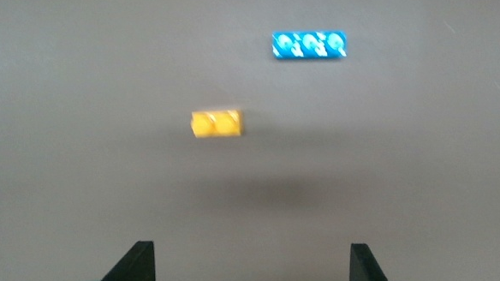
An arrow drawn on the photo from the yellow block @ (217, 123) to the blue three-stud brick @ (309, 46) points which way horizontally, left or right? right
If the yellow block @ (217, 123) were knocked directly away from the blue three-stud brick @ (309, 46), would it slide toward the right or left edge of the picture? left
